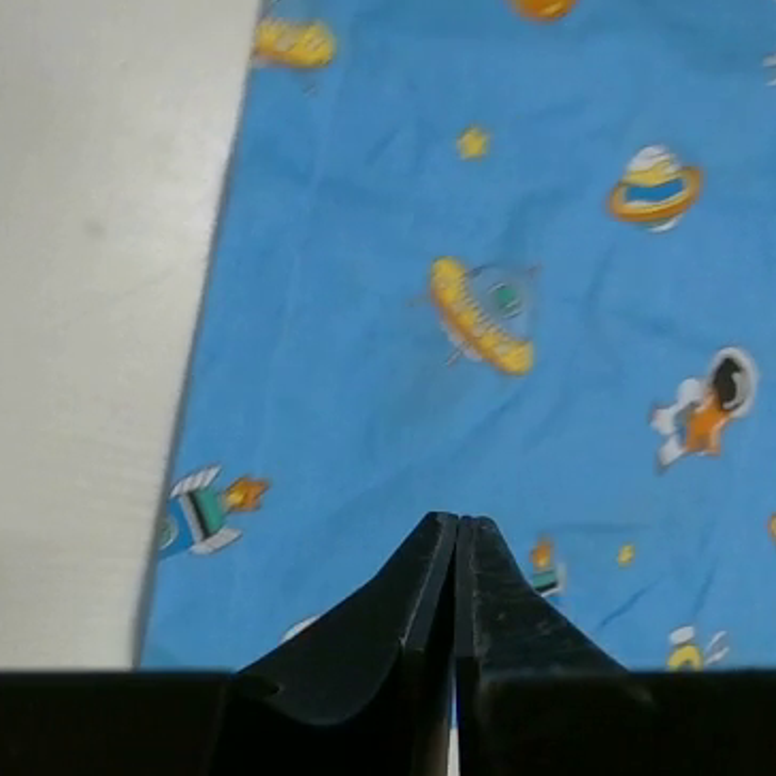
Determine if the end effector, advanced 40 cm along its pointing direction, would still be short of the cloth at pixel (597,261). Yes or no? no
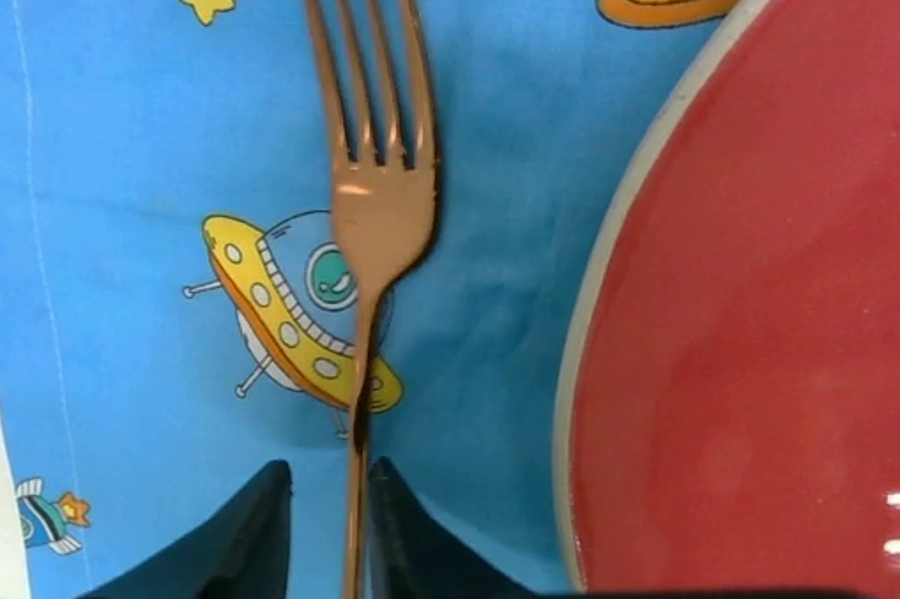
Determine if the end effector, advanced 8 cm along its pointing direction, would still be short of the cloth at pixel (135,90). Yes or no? no
